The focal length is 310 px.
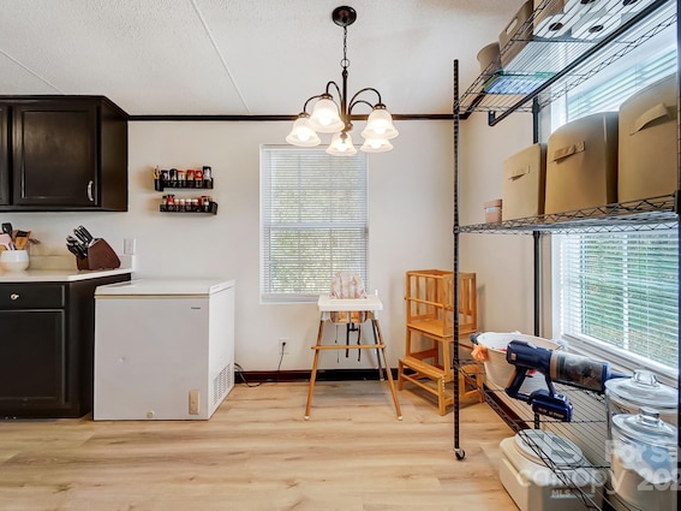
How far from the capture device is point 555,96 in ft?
4.91

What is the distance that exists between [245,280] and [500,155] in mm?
2183

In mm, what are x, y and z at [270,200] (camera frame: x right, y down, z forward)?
(-608, -483, 2681)

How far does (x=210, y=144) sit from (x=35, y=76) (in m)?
1.10

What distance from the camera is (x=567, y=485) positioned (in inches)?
44.1

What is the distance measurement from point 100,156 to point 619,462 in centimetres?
331

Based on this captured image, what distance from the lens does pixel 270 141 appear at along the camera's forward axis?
2622 mm

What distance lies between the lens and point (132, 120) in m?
2.60

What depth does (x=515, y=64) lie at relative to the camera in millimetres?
1277

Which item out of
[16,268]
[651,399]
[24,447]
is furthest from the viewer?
[16,268]

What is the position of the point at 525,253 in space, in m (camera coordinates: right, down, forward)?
(1.12, -0.01, 1.83)

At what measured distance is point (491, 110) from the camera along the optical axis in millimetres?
1689

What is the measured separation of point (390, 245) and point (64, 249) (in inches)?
108

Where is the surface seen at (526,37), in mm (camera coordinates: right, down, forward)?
(702, -819, 1142)

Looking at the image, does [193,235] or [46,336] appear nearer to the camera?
[46,336]

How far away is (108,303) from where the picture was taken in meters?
2.01

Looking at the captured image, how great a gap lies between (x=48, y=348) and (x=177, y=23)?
6.93 ft

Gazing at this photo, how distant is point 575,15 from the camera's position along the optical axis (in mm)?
1008

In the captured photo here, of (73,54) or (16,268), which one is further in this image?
(16,268)

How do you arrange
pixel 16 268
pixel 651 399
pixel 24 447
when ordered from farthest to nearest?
pixel 16 268
pixel 24 447
pixel 651 399

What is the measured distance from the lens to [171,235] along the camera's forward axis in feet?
8.57

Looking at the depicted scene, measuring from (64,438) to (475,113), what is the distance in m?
3.58

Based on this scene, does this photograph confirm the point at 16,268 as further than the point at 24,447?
Yes
